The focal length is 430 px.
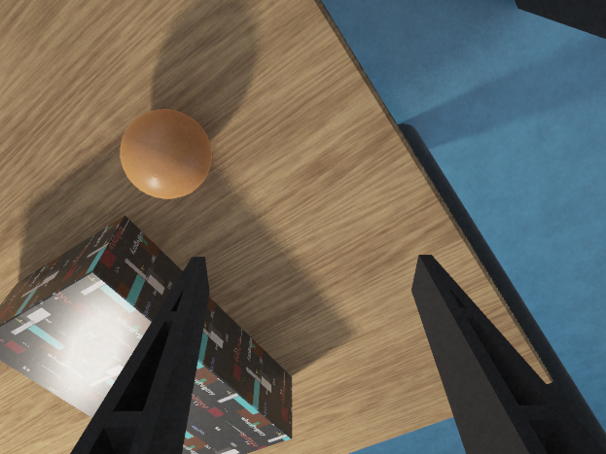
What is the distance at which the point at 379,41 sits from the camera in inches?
35.82

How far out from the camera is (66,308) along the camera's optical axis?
22.2 centimetres

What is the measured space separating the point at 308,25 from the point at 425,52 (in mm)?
827

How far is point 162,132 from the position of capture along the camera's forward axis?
0.185 metres

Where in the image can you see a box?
(104, 321)

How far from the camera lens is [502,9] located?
88.2 centimetres

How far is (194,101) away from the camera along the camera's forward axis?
0.212m

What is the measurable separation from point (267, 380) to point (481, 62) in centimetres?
89.2

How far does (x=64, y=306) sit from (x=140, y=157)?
0.098m

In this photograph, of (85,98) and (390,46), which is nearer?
(85,98)

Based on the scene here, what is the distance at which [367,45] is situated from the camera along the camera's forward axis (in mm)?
913

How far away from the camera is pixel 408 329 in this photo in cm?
31.1

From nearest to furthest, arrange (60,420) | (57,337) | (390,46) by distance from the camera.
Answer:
1. (57,337)
2. (60,420)
3. (390,46)

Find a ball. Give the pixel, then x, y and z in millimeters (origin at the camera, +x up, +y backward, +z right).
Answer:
[165,154], at (32, -185, -60)

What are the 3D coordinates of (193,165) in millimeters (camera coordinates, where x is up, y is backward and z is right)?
(28, -193, -50)

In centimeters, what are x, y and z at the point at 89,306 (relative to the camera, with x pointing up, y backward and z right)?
(-4.2, -22.1, -11.3)

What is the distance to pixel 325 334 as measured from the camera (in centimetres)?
31.3

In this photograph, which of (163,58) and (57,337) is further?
(57,337)

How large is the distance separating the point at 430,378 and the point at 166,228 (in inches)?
9.36
